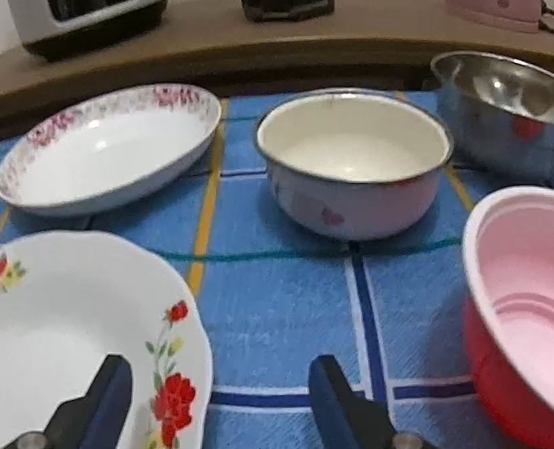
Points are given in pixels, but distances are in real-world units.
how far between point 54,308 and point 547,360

233 mm

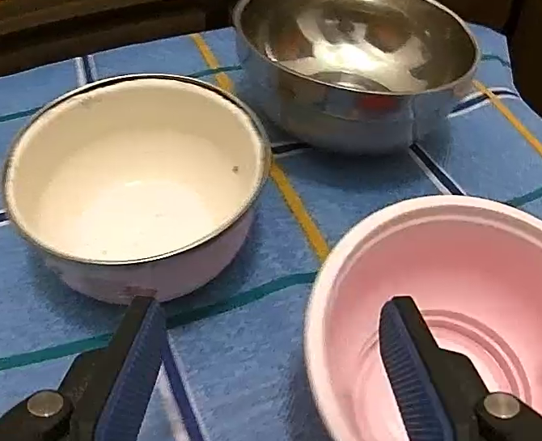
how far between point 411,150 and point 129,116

150 mm

